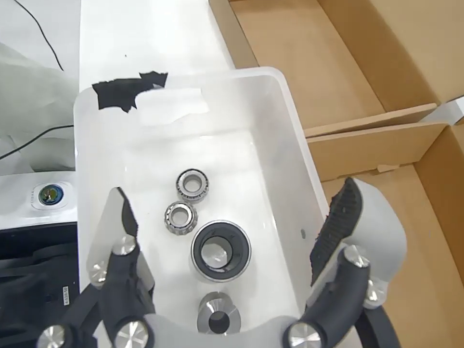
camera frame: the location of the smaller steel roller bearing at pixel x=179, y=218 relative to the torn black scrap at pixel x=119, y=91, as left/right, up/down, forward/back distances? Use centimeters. 4.4 centimetres right, 12.4 centimetres down, 5.2 centimetres forward
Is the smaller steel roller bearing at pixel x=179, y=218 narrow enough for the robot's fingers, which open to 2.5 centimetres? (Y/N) N
